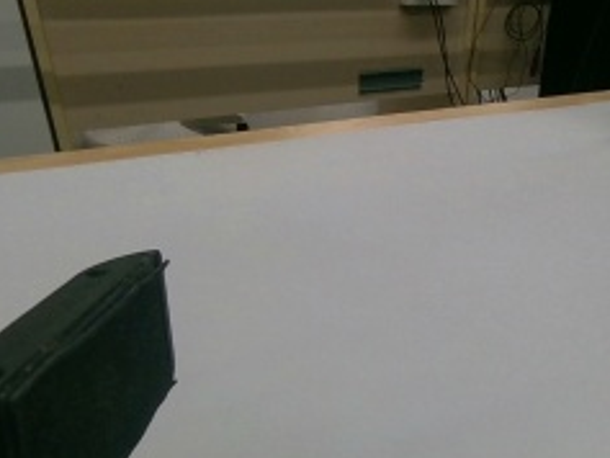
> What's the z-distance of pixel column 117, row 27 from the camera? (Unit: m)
approximately 1.36 m
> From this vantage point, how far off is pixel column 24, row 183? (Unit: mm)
approximately 412 mm
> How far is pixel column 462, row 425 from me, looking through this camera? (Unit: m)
approximately 0.20 m
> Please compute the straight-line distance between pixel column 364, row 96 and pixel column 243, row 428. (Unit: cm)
approximately 153 cm
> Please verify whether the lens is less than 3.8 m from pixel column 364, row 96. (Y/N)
Y
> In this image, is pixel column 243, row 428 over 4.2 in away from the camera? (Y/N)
Y
